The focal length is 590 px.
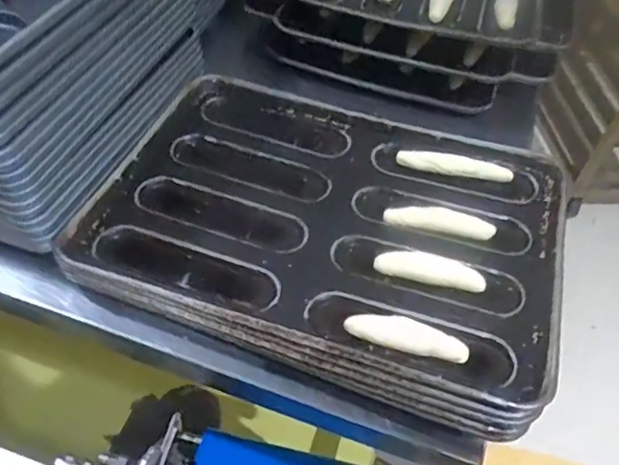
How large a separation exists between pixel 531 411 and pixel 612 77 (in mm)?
2075

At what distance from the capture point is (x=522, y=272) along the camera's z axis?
26.45 inches

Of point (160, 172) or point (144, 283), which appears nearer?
point (144, 283)

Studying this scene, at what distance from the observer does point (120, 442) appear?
1.50 m

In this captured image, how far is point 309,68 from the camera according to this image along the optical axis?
100.1 cm

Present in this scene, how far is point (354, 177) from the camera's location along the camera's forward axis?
785 millimetres

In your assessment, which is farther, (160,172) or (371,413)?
(160,172)

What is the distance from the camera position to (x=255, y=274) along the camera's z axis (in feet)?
2.15

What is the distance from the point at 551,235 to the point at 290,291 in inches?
12.69

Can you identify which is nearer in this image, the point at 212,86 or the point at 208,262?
the point at 208,262

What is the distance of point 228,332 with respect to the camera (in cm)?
60.0

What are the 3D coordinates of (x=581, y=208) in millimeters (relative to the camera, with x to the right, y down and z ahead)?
(968, -87, 2104)

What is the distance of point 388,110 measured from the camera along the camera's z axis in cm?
99.9

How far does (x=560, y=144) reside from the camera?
245.6 cm

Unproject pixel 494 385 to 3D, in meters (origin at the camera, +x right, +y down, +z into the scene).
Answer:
(0.177, 0.147, 0.566)

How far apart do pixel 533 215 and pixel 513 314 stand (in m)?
0.16

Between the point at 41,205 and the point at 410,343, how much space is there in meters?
0.43

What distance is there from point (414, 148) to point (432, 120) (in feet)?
0.63

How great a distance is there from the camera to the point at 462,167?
0.78 m

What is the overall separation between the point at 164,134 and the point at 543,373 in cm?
55.1

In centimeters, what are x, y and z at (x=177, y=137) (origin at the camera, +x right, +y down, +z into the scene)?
(-18.1, -13.0, 80.7)

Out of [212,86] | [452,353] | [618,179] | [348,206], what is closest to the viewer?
[452,353]

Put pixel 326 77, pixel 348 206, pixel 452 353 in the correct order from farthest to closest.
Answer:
1. pixel 326 77
2. pixel 348 206
3. pixel 452 353
